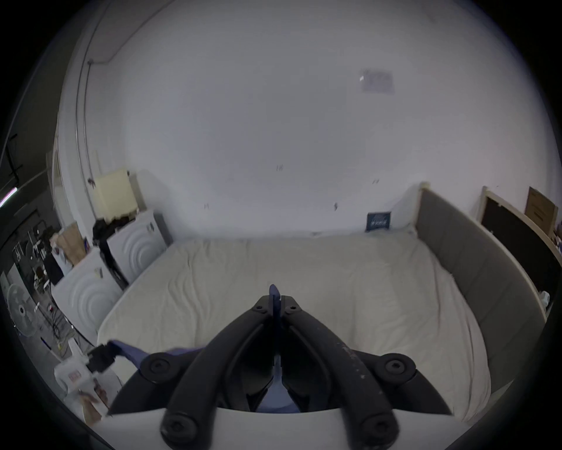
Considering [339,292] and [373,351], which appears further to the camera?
[339,292]

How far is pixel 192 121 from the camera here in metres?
0.94

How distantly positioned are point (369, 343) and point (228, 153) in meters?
1.26

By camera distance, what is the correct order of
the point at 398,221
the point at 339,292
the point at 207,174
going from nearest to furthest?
the point at 339,292
the point at 398,221
the point at 207,174

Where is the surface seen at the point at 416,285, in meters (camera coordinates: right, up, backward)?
(0.601, -0.268, -0.548)

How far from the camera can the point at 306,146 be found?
91.8 cm

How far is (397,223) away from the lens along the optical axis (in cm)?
100.7

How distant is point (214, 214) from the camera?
4.182ft

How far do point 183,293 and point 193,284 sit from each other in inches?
3.15

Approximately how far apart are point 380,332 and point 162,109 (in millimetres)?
1928

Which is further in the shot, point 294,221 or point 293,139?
point 294,221

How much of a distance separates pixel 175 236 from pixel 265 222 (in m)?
1.03

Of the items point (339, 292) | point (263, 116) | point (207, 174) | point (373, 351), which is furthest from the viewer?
point (207, 174)

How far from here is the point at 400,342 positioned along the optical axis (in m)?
0.37

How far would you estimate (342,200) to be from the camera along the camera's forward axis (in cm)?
103.0

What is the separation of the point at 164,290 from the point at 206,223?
2.256 feet

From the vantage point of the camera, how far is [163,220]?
1442 millimetres

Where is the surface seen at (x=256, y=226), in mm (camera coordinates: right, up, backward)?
(-188, -8, -1244)

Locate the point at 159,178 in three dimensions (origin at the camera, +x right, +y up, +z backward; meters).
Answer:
(-1.115, 0.431, -1.223)

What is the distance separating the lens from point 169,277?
0.87m

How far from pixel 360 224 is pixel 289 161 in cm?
64.1

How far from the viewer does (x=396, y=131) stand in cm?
74.5

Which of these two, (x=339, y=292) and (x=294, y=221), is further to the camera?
(x=294, y=221)
